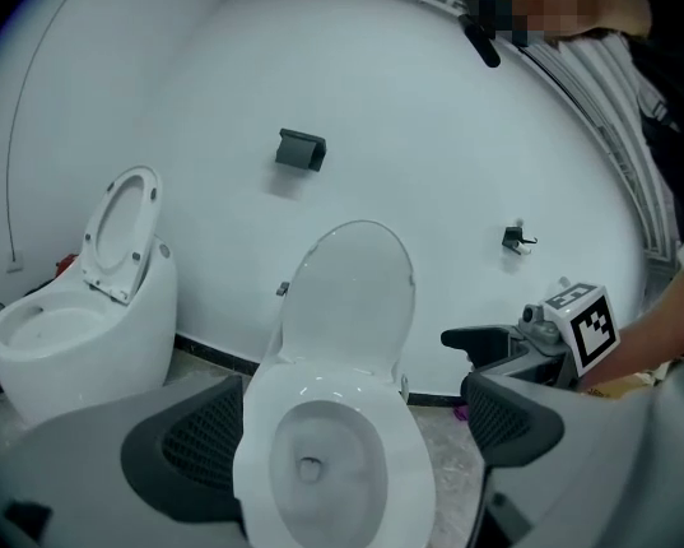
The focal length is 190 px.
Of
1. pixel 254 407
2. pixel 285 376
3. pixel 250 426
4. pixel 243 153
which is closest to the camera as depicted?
pixel 250 426

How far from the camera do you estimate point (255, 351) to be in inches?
33.17

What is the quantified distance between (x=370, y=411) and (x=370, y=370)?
0.119 metres

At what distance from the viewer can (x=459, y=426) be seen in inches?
29.99

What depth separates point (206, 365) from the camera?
0.801 meters

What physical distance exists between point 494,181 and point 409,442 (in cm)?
113.5

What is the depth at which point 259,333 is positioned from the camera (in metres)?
0.830

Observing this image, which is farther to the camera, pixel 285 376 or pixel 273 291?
pixel 273 291

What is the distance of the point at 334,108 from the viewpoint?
0.699 m

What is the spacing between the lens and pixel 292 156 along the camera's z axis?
2.105 ft

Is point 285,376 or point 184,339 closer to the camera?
point 285,376

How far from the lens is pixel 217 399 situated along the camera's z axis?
0.077m

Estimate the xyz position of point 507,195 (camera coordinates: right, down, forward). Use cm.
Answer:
(85.6, -42.3, 76.2)

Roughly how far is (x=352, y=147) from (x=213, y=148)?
625 mm

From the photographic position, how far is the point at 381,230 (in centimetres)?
53.2

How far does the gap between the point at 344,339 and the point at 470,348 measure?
326 mm

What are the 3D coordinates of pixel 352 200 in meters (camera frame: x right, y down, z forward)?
(0.039, -0.301, 0.760)
